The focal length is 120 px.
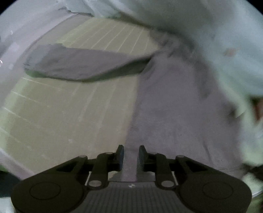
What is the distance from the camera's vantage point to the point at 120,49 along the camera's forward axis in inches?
12.85

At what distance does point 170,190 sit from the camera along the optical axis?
5.3cm

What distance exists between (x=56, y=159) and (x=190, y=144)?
260mm

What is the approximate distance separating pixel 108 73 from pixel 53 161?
21.5cm

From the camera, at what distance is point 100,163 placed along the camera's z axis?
0.263ft

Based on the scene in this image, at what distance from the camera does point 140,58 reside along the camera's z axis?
0.982 feet

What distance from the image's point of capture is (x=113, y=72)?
10.66 inches

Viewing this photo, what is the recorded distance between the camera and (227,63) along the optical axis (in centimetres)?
48.2

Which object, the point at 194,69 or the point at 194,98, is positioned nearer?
the point at 194,98

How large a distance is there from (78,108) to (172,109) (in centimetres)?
19.8

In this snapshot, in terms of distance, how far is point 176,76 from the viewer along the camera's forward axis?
321 millimetres

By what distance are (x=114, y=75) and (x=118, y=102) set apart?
74 millimetres

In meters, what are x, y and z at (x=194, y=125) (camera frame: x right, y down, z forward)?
(0.147, 0.024, 0.268)

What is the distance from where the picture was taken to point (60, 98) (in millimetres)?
205

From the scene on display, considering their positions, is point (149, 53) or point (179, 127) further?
point (149, 53)

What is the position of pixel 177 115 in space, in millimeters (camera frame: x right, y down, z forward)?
(100, 2, 264)

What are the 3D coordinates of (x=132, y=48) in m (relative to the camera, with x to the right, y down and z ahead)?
(0.000, -0.208, 0.342)

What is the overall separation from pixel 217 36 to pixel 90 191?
0.646 m

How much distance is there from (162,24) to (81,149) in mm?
558

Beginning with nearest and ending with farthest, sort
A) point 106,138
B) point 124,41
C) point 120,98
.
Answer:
1. point 106,138
2. point 120,98
3. point 124,41

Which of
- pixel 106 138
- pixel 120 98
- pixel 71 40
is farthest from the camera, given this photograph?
pixel 71 40

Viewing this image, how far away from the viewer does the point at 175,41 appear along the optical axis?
0.463 metres

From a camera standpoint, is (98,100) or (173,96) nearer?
(98,100)
